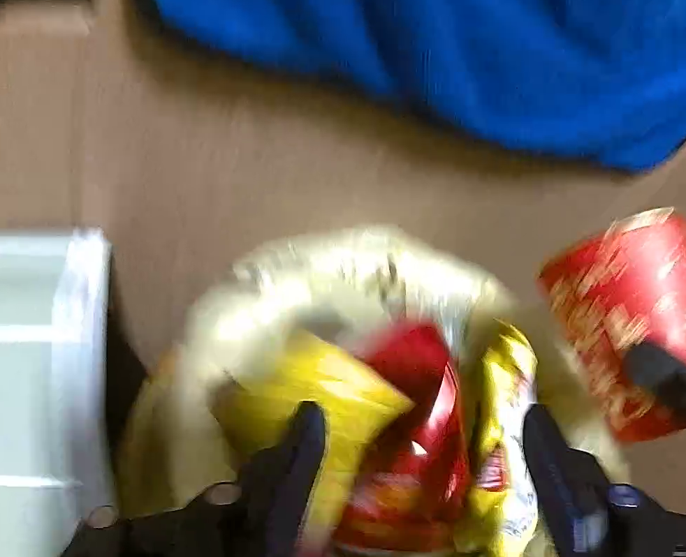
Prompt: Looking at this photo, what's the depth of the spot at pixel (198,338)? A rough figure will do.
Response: 16 cm

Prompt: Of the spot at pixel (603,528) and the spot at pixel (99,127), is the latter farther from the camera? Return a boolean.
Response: True

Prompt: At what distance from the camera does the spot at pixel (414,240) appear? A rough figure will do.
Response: 25 cm

